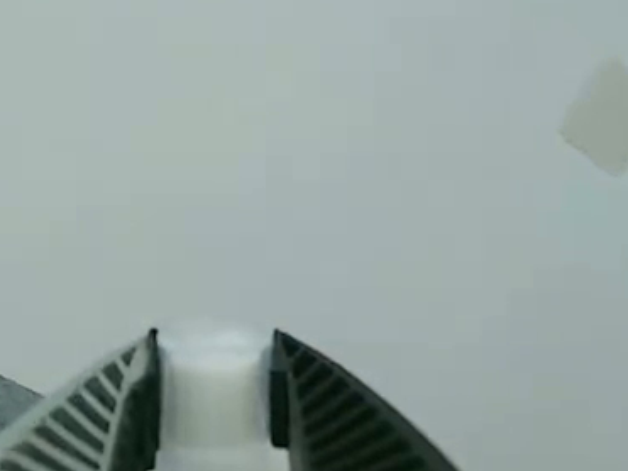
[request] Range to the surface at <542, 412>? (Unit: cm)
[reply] 58.4
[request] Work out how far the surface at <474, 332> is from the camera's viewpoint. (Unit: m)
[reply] 0.561
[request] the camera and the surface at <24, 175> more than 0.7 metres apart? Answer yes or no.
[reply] no
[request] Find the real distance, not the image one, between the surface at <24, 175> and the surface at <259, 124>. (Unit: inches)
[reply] 6.1
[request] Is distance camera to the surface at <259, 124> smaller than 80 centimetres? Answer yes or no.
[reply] yes
